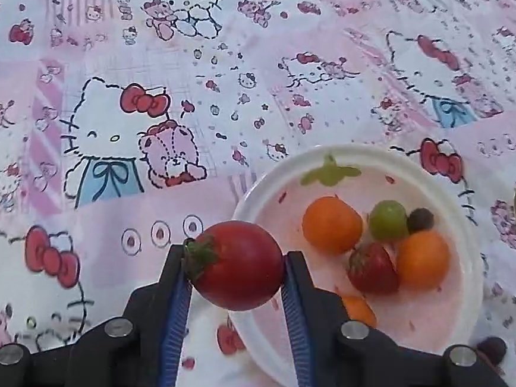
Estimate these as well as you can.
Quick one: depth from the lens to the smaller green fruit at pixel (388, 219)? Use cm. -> About 25.5 cm
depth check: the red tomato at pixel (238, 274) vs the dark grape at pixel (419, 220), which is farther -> The dark grape
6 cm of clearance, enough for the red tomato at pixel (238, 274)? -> Yes
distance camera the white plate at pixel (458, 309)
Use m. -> About 0.223 m
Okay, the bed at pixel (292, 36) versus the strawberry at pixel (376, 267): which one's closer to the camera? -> The strawberry
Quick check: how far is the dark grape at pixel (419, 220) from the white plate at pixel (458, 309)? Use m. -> About 0.078 m
